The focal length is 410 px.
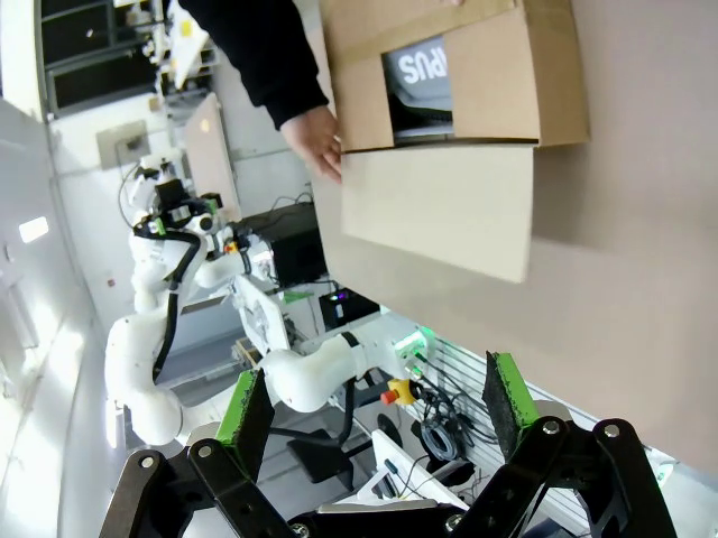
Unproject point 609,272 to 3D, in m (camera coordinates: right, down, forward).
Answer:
(0.277, -0.005, 0.393)

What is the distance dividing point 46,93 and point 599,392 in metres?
7.37

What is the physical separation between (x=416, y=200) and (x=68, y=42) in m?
7.11

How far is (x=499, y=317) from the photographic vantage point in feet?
1.89

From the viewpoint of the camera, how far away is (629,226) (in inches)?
13.93

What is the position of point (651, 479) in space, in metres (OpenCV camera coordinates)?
(0.071, 0.049, 0.072)

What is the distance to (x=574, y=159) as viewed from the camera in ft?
1.27

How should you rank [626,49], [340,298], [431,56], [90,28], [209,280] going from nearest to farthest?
[626,49] → [431,56] → [209,280] → [340,298] → [90,28]

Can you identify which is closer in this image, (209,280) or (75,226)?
(209,280)

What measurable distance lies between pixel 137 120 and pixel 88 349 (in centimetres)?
365.1

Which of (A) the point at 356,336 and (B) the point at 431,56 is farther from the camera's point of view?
(A) the point at 356,336

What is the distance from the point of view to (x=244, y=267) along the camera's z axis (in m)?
2.07

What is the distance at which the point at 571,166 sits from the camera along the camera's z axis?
0.40 metres

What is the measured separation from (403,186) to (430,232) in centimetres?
7.0

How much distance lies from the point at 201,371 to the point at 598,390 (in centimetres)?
632.6

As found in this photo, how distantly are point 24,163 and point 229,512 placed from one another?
5812 millimetres

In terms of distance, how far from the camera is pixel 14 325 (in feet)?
8.53

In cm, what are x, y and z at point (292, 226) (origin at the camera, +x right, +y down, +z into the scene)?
(-36.3, -27.2, 215.1)

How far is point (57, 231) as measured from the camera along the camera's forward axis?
4.84 metres

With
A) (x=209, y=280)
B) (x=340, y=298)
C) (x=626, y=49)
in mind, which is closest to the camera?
(x=626, y=49)

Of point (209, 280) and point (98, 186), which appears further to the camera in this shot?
point (98, 186)

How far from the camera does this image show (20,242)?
129.73 inches

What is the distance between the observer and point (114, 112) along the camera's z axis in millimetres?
5346
